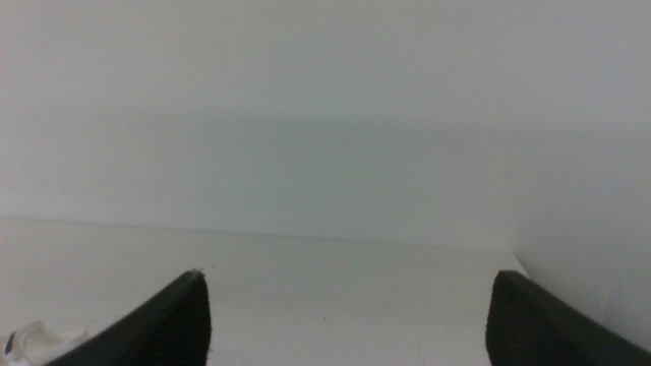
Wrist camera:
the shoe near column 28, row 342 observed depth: 42.6 centimeters
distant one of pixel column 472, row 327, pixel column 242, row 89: Pixel column 242, row 89
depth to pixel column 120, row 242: 63.6 centimeters
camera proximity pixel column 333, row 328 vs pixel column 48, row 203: Pixel column 333, row 328
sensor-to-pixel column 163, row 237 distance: 66.0 centimeters
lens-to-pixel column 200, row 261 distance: 59.5 centimeters
